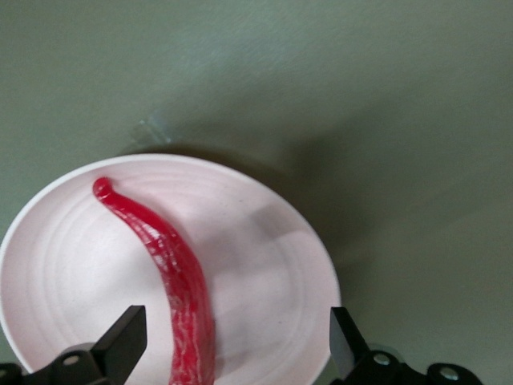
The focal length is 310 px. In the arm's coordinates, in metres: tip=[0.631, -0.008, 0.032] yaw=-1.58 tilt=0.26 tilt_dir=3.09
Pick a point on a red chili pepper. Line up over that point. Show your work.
Red chili pepper: pixel (179, 266)
Where the gripper would land: (243, 273)
Offset right in the picture ≈ -0.034 m
Offset up in the picture ≈ 0.019 m
Picture right, in the arm's axes = (cos(yaw), sin(yaw)) = (cos(-1.58), sin(-1.58)) = (-0.009, -1.000)
Picture up, in the arm's axes = (-sin(yaw), cos(yaw)) = (1.000, -0.009)
Move = offset right × picture right + offset up × picture up = -0.034 × (-0.009, -1.000) + 0.019 × (1.000, -0.009) = (0.019, 0.034) m
New position = tip + move = (0.631, -0.008) + (0.019, 0.034) = (0.650, 0.026) m
Distance to move = √(0.019² + 0.034²) = 0.039 m
Lined up before moving (within 0.02 m)? 0.039 ≥ 0.02, so no
